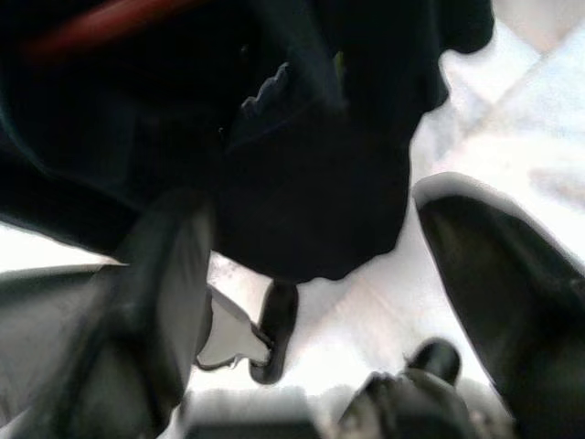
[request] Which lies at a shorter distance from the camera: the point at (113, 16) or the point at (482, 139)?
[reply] The point at (113, 16)
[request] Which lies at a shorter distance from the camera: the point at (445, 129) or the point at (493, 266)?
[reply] The point at (493, 266)
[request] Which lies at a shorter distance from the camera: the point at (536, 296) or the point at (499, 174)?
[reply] The point at (536, 296)
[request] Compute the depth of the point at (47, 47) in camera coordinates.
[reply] Approximately 12.5 cm
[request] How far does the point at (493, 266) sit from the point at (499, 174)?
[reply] Approximately 67.0 cm
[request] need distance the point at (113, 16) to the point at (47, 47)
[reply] Approximately 2.5 cm
